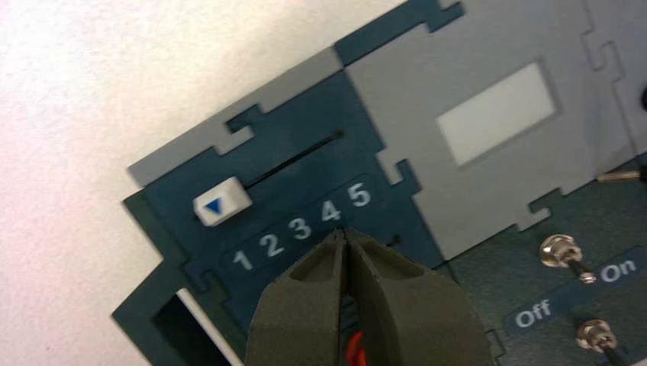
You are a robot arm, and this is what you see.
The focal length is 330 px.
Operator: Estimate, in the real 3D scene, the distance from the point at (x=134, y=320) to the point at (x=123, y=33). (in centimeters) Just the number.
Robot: 17.1
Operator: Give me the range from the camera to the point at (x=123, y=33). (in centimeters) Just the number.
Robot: 20.5
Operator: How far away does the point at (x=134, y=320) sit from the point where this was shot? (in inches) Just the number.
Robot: 6.0
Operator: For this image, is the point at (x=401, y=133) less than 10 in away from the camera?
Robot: yes
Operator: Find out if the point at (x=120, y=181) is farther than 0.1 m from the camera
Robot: yes
